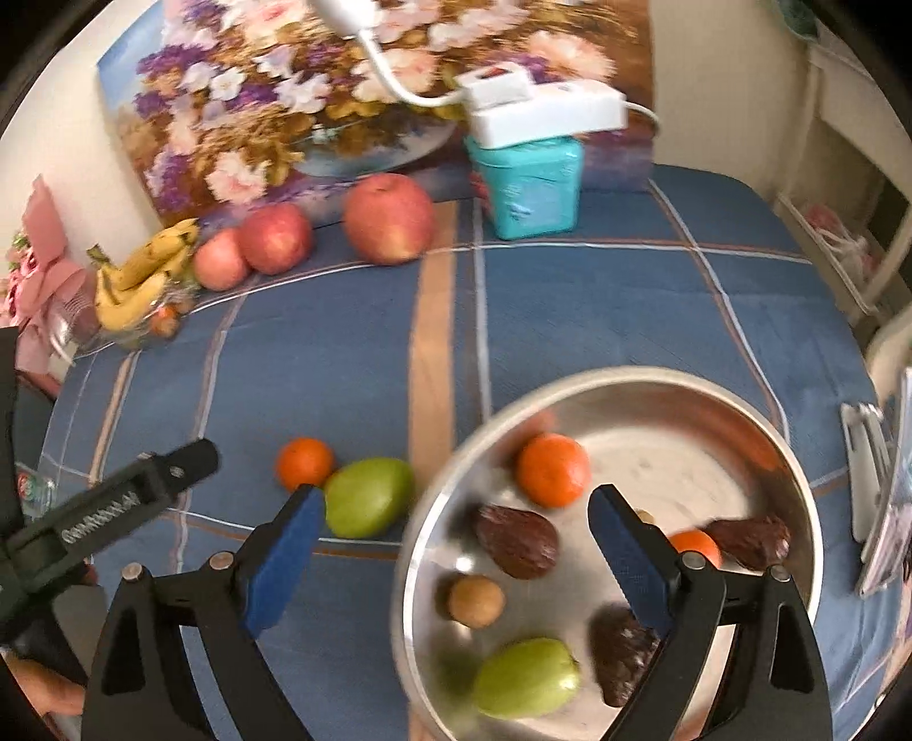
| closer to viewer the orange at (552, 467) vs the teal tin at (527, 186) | orange |
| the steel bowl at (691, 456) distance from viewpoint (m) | 0.17 |
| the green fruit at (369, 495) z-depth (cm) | 16 |
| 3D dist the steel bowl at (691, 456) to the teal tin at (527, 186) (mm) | 215 |
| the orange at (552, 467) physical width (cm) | 3 |
